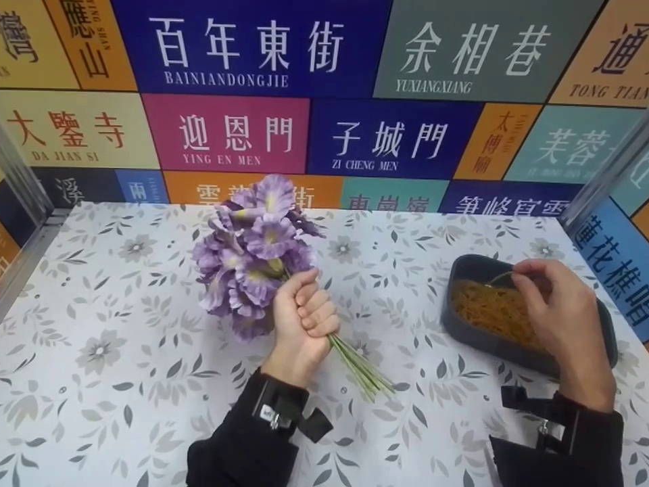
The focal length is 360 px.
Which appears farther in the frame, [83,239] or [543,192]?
[543,192]

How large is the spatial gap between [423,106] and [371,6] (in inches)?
7.80

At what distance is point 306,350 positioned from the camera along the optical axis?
412 mm

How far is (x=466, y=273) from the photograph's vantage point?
2.224 ft

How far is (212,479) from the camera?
0.357 m

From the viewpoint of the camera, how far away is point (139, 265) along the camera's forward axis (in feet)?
2.167

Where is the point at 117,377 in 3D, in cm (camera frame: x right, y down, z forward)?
(-31.9, 20.6, 51.5)

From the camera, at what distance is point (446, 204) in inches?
33.12

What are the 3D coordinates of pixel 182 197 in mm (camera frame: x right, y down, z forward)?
(-322, -104, 779)

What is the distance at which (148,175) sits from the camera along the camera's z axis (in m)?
0.739

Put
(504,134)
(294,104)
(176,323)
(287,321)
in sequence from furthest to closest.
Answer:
1. (504,134)
2. (294,104)
3. (176,323)
4. (287,321)

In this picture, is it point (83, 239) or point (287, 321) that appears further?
point (83, 239)

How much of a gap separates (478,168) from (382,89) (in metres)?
0.277

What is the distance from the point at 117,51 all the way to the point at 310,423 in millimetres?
624

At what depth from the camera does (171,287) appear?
63.5 centimetres

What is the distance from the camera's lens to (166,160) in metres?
0.711

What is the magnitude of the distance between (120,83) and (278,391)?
22.70 inches

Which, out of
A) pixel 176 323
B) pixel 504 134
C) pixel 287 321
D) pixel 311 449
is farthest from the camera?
pixel 504 134

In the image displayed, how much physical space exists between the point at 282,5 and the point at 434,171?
1.408 feet

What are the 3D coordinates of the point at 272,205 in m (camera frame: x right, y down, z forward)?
(-0.068, -0.049, 0.461)

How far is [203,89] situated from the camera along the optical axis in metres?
0.612

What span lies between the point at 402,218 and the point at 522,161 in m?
0.252

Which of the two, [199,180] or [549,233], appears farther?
[549,233]
